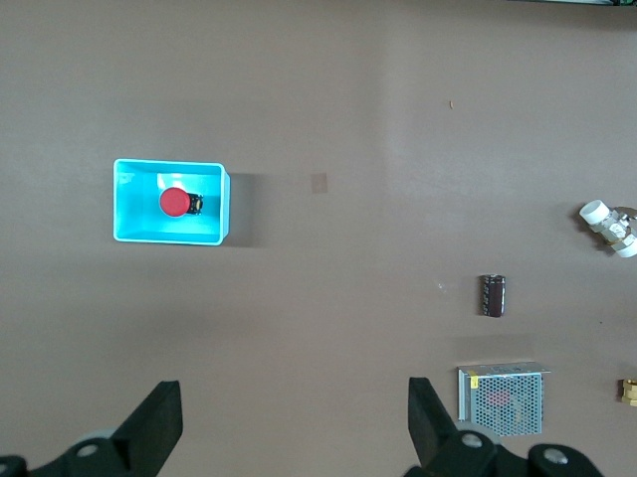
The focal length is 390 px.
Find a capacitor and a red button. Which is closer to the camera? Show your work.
Capacitor: at (494, 283), depth ~ 58.0 cm
Red button: at (175, 199), depth ~ 49.8 cm
Compare the depths: 49.8 < 58.0
Closer to the camera: red button
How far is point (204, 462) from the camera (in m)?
0.61
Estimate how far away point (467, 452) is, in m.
0.10
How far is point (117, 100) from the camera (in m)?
0.56
